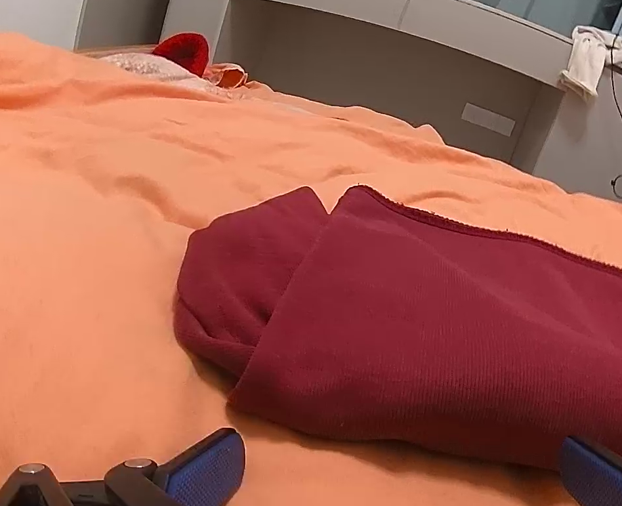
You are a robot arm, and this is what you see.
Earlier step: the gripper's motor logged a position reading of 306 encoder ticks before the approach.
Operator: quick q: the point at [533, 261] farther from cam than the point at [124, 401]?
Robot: yes
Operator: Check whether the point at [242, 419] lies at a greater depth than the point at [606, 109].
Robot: no
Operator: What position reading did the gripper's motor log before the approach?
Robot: The motor logged a position reading of 306 encoder ticks.
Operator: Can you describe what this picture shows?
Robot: A gripper with blue-padded fingers is poised over a folded maroon cloth on an orange-covered bed, with pale furniture and a few other fabric items in the background.
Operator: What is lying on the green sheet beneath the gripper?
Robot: The sheet is orange, not green, and a folded piece of cloth is lying on it.
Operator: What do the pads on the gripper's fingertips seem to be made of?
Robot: Textured rubber or plastic
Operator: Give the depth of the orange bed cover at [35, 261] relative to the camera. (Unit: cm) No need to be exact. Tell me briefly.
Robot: 19 cm, roughly.
